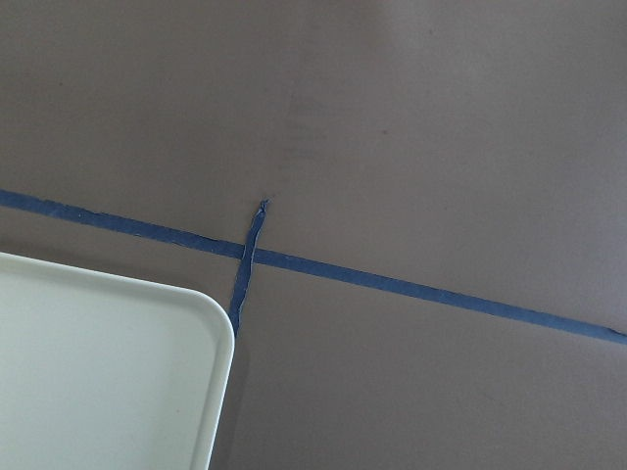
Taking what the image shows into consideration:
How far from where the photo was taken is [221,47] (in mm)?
322

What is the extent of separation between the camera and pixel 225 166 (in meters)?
0.312

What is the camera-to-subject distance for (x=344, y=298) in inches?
12.54

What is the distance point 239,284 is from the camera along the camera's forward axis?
1.001 ft

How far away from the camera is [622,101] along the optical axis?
38.6 centimetres

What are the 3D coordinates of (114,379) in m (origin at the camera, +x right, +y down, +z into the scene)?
(-0.123, 0.088, 0.281)

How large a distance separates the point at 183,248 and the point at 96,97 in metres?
0.116

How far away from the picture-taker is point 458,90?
355mm

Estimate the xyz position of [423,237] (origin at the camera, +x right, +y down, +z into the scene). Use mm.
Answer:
(81, 0, 335)

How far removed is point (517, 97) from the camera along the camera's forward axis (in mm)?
365

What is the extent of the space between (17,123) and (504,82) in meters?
0.353

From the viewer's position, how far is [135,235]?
0.296m

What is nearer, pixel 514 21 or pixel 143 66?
pixel 143 66

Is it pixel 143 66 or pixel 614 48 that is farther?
pixel 614 48

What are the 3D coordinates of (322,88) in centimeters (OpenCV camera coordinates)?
(0.6, -10.9, 33.3)

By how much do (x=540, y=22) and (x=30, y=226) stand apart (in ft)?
1.363

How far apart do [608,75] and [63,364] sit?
1.543 feet

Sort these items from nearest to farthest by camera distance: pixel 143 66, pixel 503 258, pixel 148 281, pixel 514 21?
1. pixel 148 281
2. pixel 143 66
3. pixel 503 258
4. pixel 514 21

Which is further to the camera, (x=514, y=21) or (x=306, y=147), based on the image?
(x=514, y=21)

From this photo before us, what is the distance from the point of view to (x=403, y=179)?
0.337m

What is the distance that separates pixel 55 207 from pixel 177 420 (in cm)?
15.5

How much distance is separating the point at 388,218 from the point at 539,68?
18.6 cm

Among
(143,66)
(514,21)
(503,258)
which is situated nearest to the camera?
(143,66)
